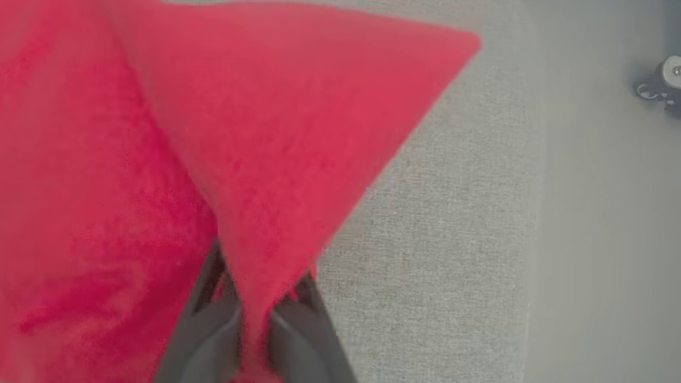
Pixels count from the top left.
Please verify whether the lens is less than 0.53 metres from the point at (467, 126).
Yes
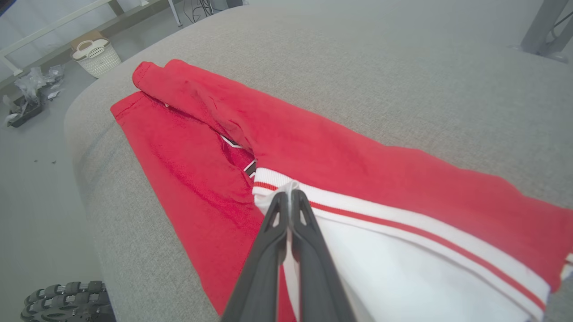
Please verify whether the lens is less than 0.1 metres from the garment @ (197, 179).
No
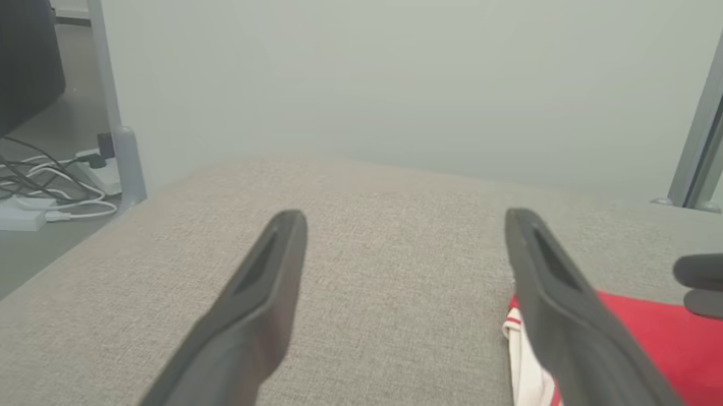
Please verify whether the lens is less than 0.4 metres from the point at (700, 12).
No
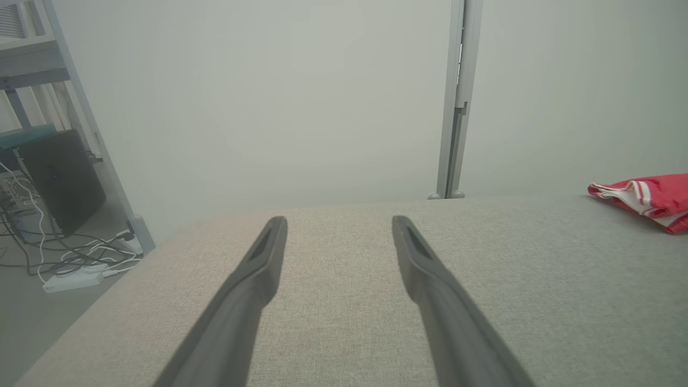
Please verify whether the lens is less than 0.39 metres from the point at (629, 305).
Yes
